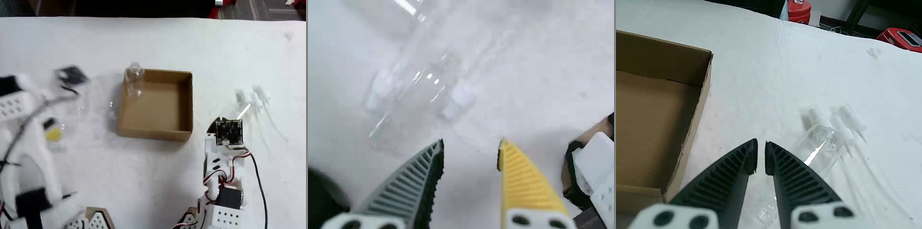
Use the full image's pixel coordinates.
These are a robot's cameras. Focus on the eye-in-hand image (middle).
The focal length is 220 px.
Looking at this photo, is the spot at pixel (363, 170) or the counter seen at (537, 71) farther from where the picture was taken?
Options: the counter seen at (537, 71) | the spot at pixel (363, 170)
the spot at pixel (363, 170)
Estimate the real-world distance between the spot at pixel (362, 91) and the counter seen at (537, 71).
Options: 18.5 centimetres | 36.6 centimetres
18.5 centimetres
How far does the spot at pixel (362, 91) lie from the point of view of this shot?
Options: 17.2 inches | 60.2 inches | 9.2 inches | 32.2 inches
9.2 inches
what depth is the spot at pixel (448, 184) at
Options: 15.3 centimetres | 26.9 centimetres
26.9 centimetres
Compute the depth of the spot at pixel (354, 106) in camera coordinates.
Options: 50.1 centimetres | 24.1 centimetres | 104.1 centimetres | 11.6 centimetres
24.1 centimetres
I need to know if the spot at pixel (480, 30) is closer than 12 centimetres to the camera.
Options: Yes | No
No
